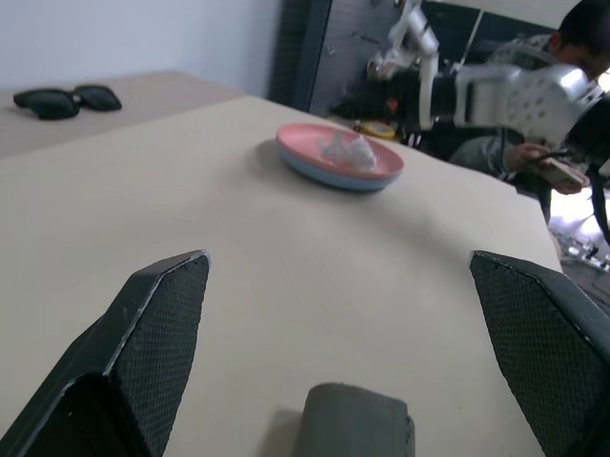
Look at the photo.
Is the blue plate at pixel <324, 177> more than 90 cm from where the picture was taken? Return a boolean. False
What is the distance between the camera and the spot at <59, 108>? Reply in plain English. Its depth is about 48.9 cm.
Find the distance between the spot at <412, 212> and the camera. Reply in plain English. 47.7 cm or so.
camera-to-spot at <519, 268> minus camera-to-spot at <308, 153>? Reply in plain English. I'd say -47.6 cm.
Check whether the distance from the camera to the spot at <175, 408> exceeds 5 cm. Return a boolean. True
